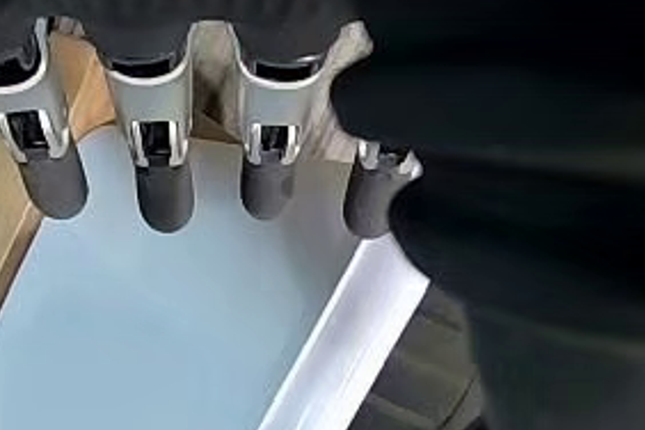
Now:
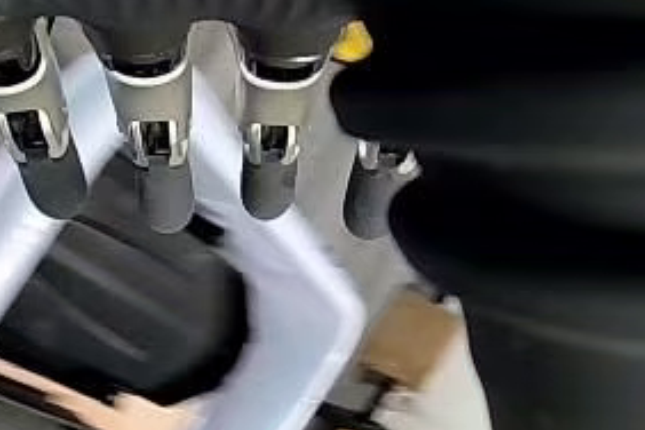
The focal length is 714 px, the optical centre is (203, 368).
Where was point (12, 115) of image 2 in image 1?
on the gripper
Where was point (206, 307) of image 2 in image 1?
hidden
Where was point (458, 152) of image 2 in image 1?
on the gripper
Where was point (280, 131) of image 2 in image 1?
on the gripper
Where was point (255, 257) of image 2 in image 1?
hidden
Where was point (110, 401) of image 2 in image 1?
out of view
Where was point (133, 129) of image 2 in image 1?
on the gripper
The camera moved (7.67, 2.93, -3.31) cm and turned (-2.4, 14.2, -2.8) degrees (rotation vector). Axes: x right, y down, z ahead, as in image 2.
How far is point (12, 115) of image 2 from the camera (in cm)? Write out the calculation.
Same point in image 1: it moves with the camera, so can't triangulate
Depth by eye ~ 13.1 cm
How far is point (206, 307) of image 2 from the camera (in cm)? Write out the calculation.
Same point in image 1: hidden, so can't triangulate
Depth by eye ~ 53.7 cm
